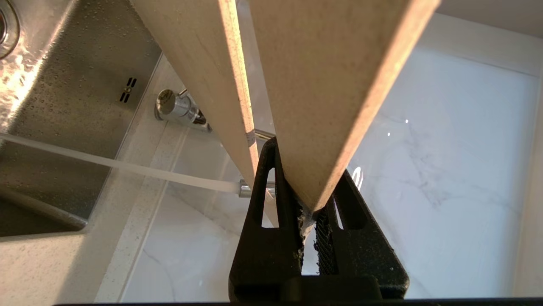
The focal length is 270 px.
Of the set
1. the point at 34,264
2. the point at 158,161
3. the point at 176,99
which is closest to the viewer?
the point at 34,264

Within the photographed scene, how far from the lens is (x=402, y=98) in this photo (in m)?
0.589

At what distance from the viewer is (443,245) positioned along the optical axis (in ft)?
1.704

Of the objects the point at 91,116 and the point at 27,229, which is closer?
the point at 27,229

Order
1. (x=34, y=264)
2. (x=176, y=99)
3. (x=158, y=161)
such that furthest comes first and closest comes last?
(x=158, y=161) → (x=176, y=99) → (x=34, y=264)

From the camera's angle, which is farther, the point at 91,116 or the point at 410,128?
the point at 410,128

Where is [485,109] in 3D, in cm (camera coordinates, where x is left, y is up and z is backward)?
(-45.4, 9.3, -57.6)

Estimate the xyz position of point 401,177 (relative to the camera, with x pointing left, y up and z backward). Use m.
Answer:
(-0.261, -0.048, -0.551)

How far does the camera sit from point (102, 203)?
46.1 cm

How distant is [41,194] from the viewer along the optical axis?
463mm

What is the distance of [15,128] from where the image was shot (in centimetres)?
48.7

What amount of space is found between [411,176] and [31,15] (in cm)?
76.8

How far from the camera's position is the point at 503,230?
52.1 centimetres

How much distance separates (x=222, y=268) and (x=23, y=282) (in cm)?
29.3

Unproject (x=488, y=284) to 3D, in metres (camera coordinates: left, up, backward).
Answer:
(-0.402, -0.244, -0.502)

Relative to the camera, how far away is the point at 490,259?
510mm

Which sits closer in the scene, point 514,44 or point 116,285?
point 116,285

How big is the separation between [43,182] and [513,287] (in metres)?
0.864

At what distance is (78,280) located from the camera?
1.459 ft

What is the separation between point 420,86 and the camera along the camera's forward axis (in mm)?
594

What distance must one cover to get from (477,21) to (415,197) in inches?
17.42

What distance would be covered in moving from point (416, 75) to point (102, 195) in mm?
669

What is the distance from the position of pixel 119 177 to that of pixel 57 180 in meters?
0.103
